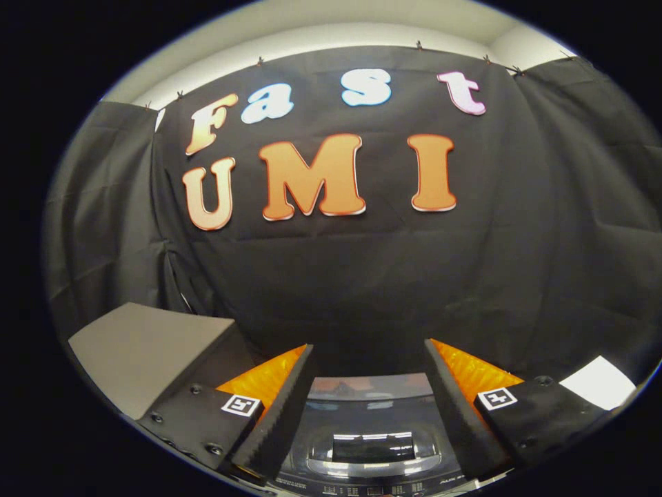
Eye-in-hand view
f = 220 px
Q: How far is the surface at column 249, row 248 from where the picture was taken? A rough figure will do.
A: 87 centimeters
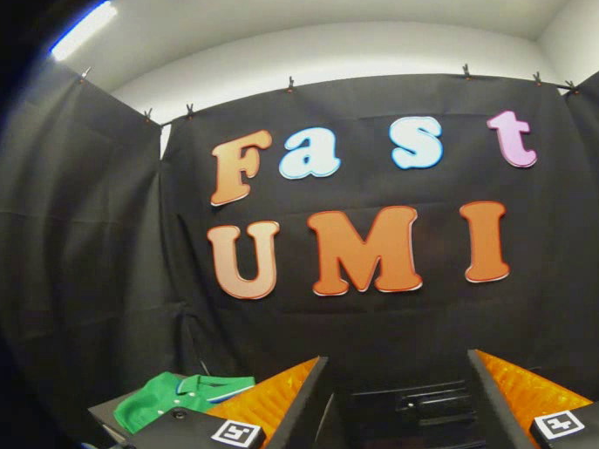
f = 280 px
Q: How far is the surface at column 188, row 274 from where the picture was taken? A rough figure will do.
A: 115 centimeters
